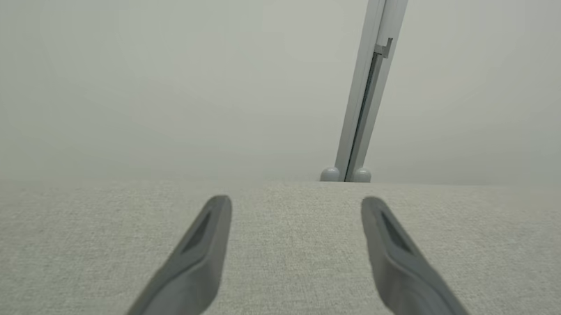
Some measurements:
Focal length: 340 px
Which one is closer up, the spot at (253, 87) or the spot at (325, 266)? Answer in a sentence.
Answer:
Between the spot at (253, 87) and the spot at (325, 266), the one closer to the camera is the spot at (325, 266).
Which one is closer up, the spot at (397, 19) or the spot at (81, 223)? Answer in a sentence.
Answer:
Between the spot at (397, 19) and the spot at (81, 223), the one closer to the camera is the spot at (81, 223).
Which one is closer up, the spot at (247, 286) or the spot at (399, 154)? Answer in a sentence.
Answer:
Between the spot at (247, 286) and the spot at (399, 154), the one closer to the camera is the spot at (247, 286).
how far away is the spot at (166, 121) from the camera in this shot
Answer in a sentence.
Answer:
Seen from the camera, the spot at (166, 121) lies at a depth of 641 mm.
